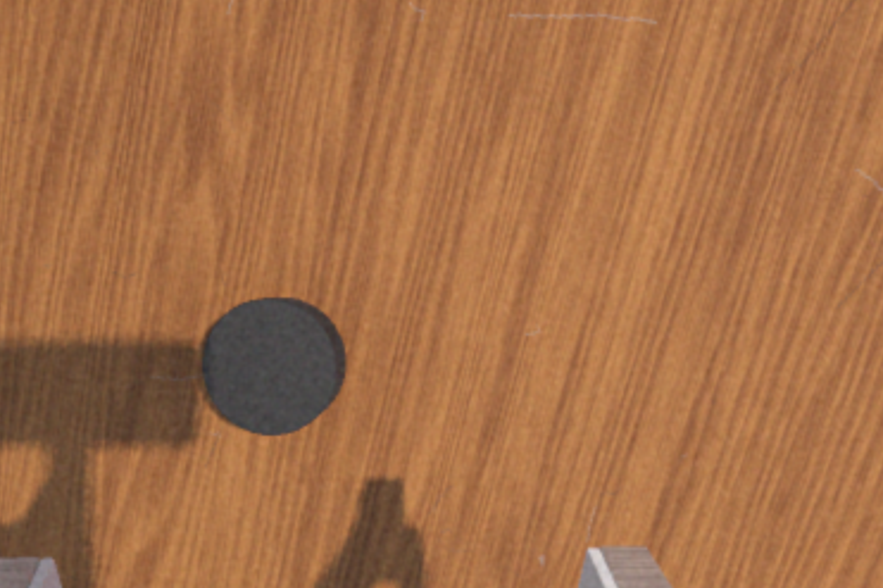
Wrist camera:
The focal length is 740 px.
[INFO] the cylinder from gripper fingertips: 12.6 cm
[INFO] end effector tip to the surface at (291, 177) distance: 17.2 cm
